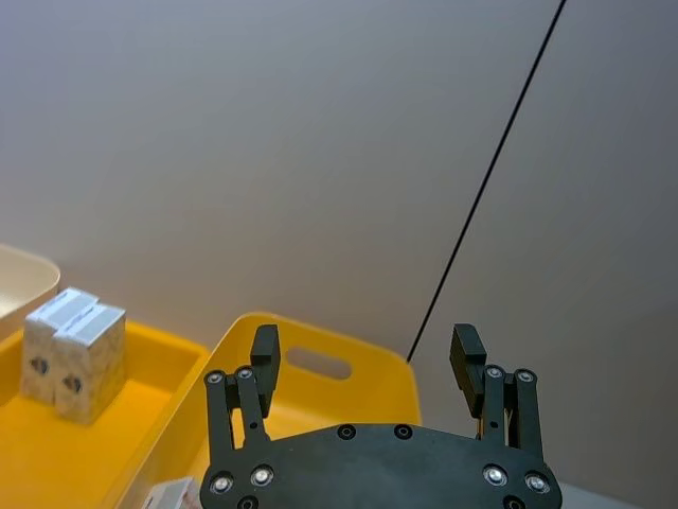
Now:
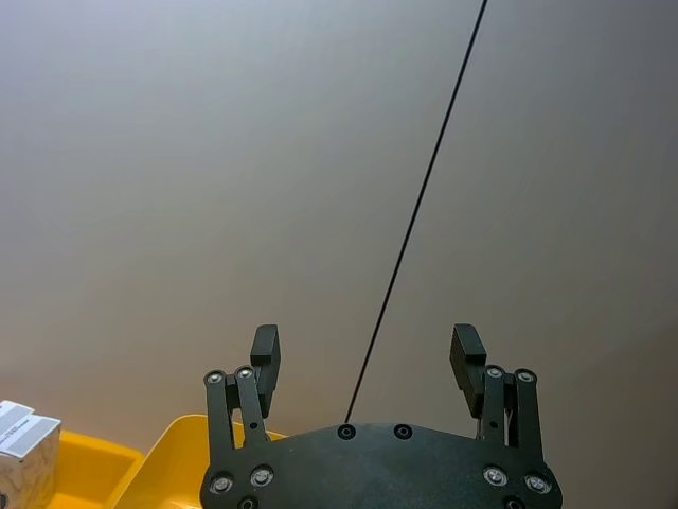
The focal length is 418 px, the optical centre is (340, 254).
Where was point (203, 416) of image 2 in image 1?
[268, 315]
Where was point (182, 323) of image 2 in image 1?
[243, 215]
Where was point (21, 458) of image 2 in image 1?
[89, 345]
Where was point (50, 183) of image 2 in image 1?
[89, 48]
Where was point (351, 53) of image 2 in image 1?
out of view
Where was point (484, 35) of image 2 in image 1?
out of view
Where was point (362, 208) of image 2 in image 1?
[461, 74]
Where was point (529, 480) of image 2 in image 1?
on the gripper
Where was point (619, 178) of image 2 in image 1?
out of view
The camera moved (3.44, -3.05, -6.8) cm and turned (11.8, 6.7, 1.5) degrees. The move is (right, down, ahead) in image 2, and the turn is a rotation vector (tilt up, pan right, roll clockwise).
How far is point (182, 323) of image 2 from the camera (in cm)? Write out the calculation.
Match in image 1: (243, 215)
Lens distortion: small
Corrected for the turn = (243, 215) rotated by (-11.8, -6.7, -1.5) degrees = (189, 305)
Parallax in y = 305 - 323 = -18 px
Pixels from centre = 305 - 254 = 51 px
Depth = (focal length * move down - pixels from centre * move ahead) / parallax = (418 * (-3.05) - 51 * (-6.8)) / (-18) = (-1274.9 - (-346.8)) / (-18) = -928.1 / (-18) = 51.6 cm
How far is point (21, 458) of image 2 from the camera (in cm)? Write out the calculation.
Match in image 1: (89, 345)
Lens distortion: small
Corrected for the turn = (89, 345) rotated by (-11.8, -6.7, -1.5) degrees = (-2, 462)
Parallax in x = -2 - 21 = -23 px
Pixels from centre = -2 - 340 = -342 px
Depth = (focal length * move right - pixels from centre * move ahead) / parallax = (418 * 3.44 - (-342) * (-6.8)) / (-23) = (1437.92 - 2325.6) / (-23) = -887.68 / (-23) = 38.6 cm
